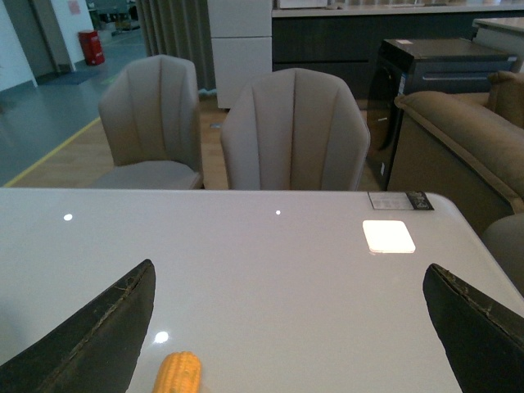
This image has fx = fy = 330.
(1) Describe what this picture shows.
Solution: A white table with an orange, bumpy object near its front edge stands before two grey chairs, with a brown sofa and cabinets behind, and dark gripper fingers reach in from both sides.
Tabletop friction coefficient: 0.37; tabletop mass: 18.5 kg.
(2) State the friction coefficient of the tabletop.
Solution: The tabletop's friction coefficient is 0.37.
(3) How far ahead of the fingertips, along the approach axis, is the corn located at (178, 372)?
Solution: Approximately 145 mm.
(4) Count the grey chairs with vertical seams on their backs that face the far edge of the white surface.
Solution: Two
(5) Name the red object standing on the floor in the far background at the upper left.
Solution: It looks like a fire extinguisher or a red container.
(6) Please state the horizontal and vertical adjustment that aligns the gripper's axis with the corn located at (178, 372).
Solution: 105 mm to the left / 287 mm down.
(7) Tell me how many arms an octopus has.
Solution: Eight
